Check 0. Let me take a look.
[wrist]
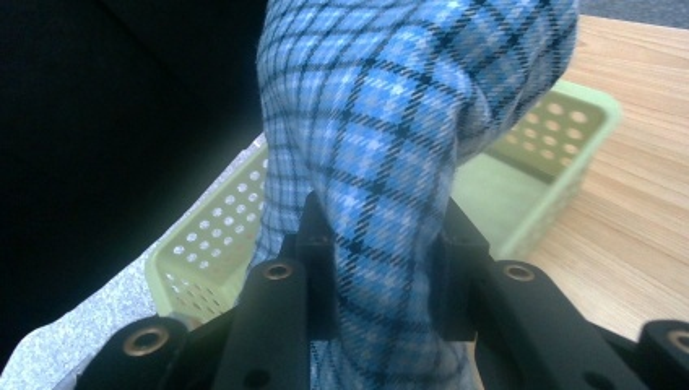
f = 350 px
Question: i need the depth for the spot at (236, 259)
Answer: 340 millimeters

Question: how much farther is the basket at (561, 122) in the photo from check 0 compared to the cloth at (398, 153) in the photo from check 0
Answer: 160 millimeters

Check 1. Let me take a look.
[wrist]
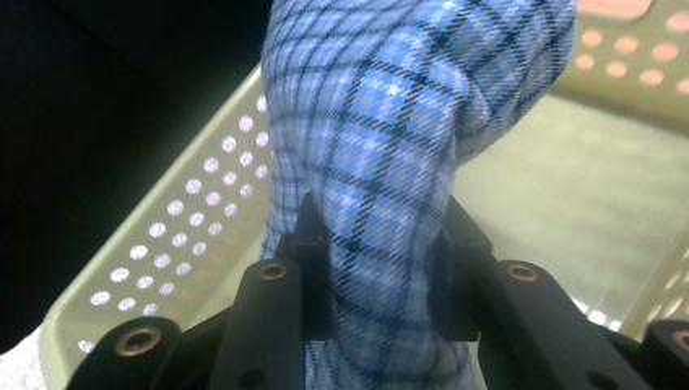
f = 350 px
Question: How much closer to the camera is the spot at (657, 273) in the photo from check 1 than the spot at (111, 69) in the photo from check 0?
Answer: 648 millimeters

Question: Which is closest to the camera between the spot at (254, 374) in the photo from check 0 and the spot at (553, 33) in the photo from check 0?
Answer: the spot at (254, 374) in the photo from check 0

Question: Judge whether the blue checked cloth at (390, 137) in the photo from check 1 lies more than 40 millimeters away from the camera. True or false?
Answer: true

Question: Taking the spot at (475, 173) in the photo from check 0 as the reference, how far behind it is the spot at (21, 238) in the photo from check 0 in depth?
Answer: 544 millimeters

